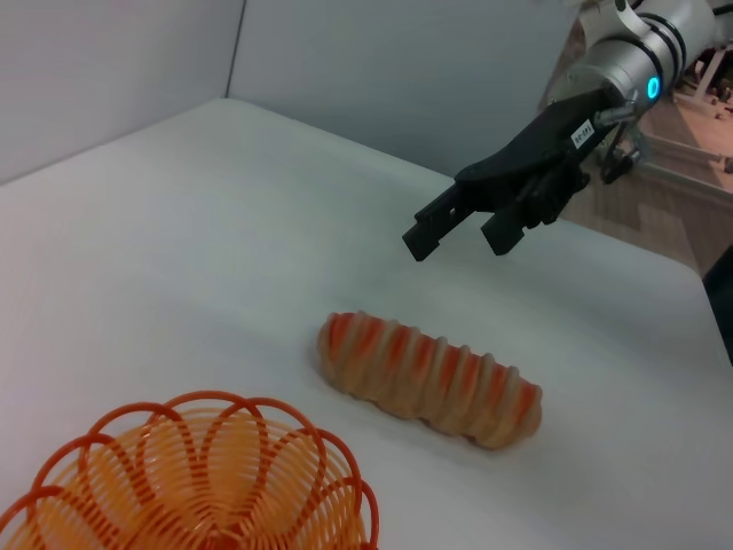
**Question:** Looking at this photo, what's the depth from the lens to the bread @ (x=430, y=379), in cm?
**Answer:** That's 40.1 centimeters.

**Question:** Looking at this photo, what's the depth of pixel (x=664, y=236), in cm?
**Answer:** That's 303.3 centimeters.

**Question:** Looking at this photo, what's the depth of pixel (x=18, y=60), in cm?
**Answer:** That's 48.3 centimeters.

